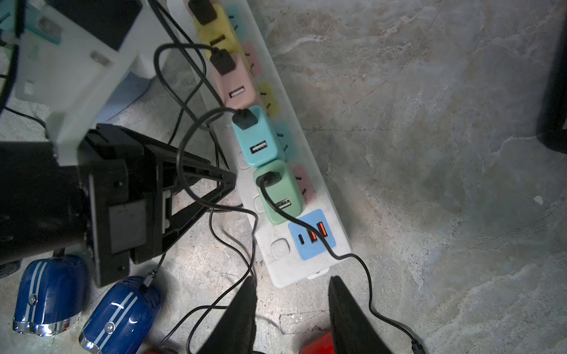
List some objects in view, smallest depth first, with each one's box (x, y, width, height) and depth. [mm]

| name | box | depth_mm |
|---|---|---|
| black plastic object | [46, 0, 96, 51] | 98 |
| black plastic object | [255, 171, 26, 17] | 135 |
| black plastic object | [232, 109, 26, 21] | 135 |
| black plastic object | [210, 49, 26, 27] | 139 |
| green USB charger | [253, 160, 51, 65] | 140 |
| blue USB charger | [232, 105, 53, 63] | 145 |
| pink USB charger | [210, 50, 55, 61] | 147 |
| white power strip | [167, 0, 184, 288] | 179 |

